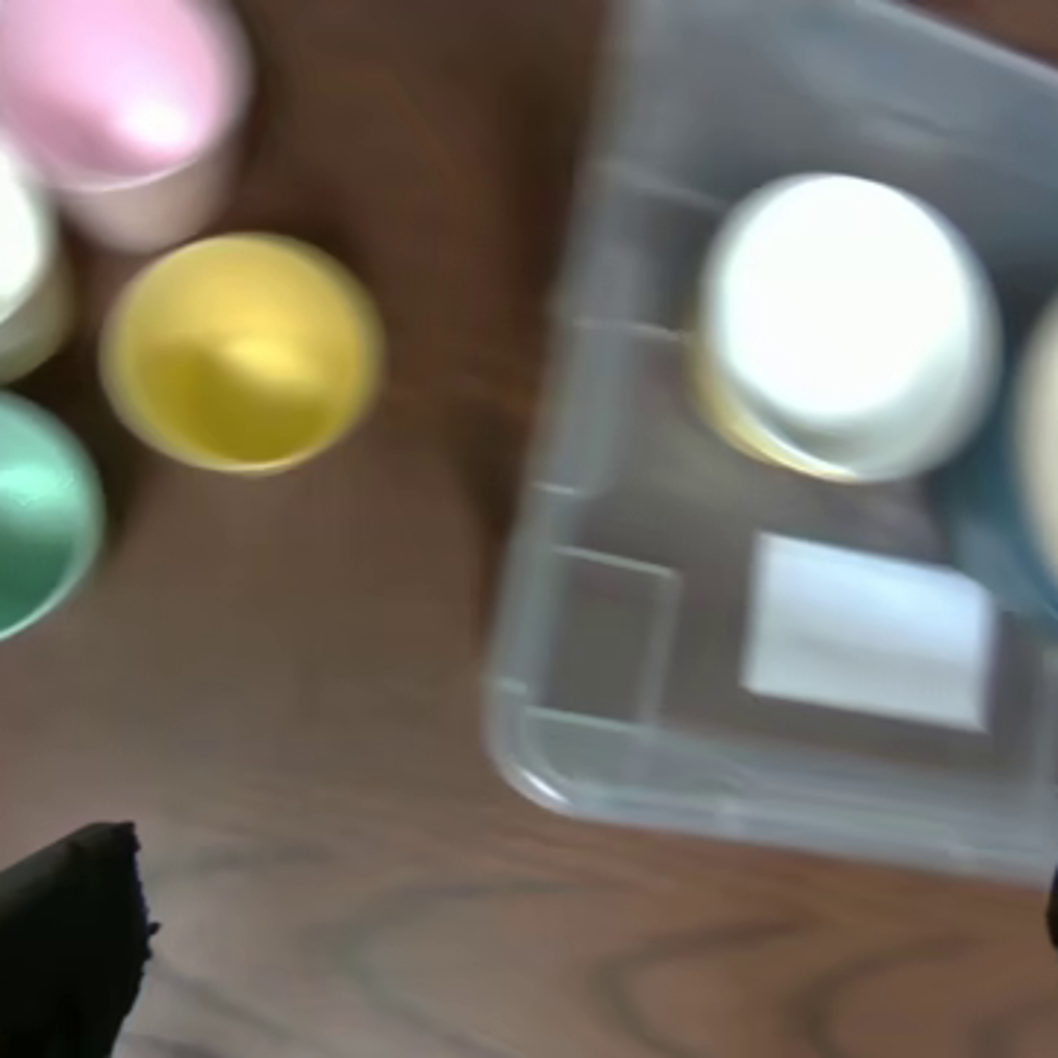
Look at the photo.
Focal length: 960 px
Can you estimate how wide the yellow cup at (242, 336) actually is?
a. 12.7 cm
b. 29.7 cm
c. 19.4 cm
d. 8.3 cm
d

How far does the camera sit from the yellow cup at (242, 336)?
a. 7.5 cm
b. 16.5 cm
c. 36.3 cm
c

